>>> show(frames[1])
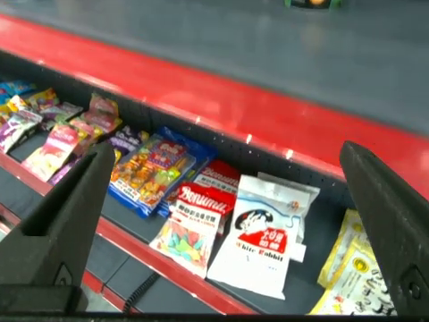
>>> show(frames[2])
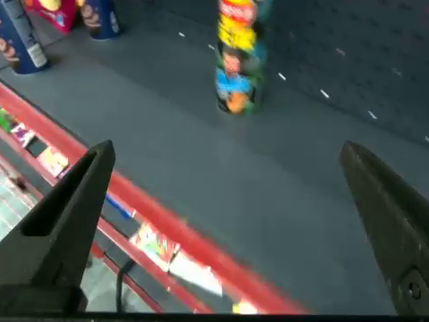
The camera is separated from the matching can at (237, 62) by 37.4 centimeters.
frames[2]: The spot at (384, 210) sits 9.4 centimeters from the camera.
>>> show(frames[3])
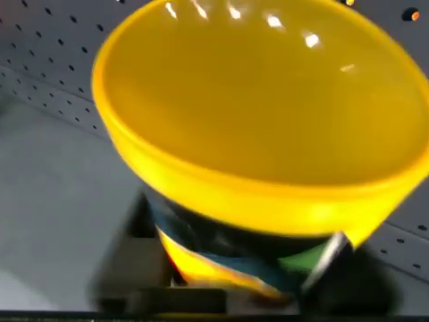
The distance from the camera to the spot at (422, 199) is 20.7 centimeters.
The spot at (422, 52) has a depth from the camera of 15.4 centimeters.
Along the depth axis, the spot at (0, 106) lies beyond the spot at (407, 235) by 12.1 centimeters.
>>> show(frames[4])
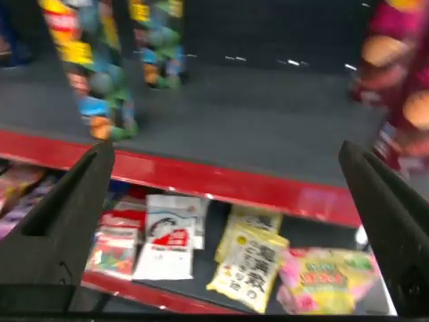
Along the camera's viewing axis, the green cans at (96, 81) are 31.7 centimeters out.
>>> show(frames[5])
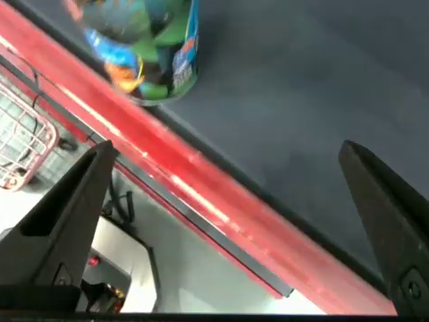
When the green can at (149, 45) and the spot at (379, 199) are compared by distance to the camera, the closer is the spot at (379, 199).
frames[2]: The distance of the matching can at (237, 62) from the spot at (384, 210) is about 31.4 centimeters.
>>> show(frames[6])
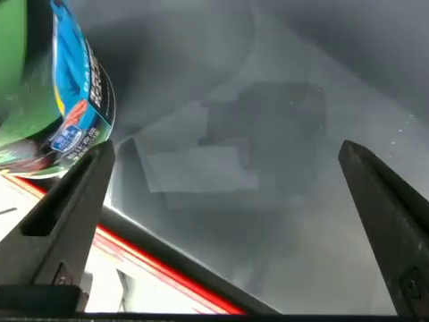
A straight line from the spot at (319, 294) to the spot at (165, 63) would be 14.7 centimeters long.
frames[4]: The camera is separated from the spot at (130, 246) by 71.7 centimeters.
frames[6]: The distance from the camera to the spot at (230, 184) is 15.5 centimeters.
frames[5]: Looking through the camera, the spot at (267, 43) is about 22.9 centimeters away.
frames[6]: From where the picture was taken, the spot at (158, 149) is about 15.0 centimeters away.
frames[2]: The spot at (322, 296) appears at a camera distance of 29.4 centimeters.
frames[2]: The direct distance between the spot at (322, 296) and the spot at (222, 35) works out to 31.1 centimeters.
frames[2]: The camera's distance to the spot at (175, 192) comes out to 36.6 centimeters.
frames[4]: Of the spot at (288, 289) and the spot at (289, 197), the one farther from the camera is the spot at (288, 289).
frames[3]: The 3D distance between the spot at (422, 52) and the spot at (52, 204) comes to 30.2 centimeters.
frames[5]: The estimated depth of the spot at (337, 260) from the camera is 19.5 centimeters.
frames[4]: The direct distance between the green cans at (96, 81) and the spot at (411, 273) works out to 32.0 centimeters.
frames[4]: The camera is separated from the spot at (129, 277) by 68.6 centimeters.
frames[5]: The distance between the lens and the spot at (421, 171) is 21.2 centimeters.
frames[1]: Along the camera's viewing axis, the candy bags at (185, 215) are 59.9 centimeters out.
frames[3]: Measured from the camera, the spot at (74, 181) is 29.1 centimeters away.
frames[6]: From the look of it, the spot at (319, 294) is 15.7 centimeters from the camera.
